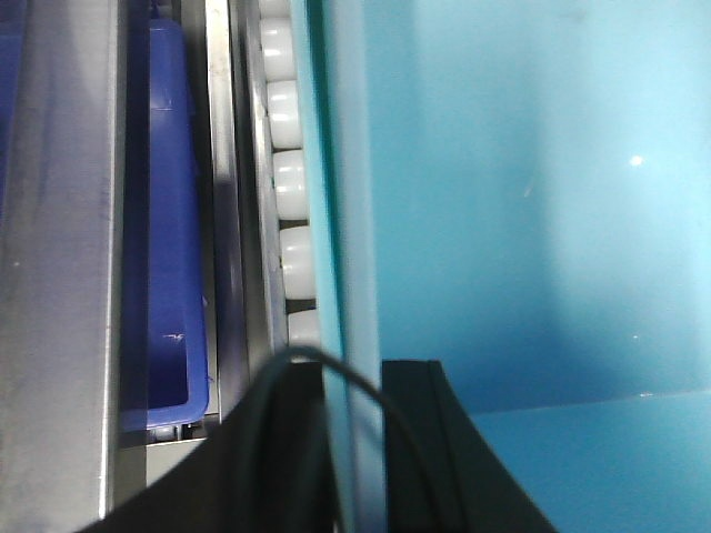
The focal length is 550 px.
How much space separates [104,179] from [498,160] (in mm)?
150

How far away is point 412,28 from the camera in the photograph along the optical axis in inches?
8.30

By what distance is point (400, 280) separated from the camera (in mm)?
211

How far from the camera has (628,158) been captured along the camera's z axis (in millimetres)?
208

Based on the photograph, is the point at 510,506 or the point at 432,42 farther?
the point at 432,42

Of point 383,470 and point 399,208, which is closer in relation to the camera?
point 383,470

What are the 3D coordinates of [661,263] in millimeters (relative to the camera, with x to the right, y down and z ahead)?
(122, 9, 209)

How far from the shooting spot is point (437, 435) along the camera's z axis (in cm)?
8.4

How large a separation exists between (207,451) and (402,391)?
0.109 feet

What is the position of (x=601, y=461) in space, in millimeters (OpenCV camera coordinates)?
(94, 80, 198)

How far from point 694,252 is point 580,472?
0.307 ft

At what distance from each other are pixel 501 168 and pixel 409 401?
141mm

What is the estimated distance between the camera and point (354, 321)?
0.299 feet

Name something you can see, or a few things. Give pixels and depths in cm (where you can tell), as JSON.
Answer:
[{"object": "steel rail", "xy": [67, 279], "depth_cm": 19.5}, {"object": "dark blue bin", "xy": [172, 222]}, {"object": "thin black cable", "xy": [334, 368]}]

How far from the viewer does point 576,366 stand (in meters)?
0.21

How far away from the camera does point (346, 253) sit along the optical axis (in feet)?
0.30

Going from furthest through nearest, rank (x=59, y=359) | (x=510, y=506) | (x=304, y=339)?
(x=304, y=339) > (x=59, y=359) > (x=510, y=506)

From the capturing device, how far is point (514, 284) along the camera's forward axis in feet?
0.69
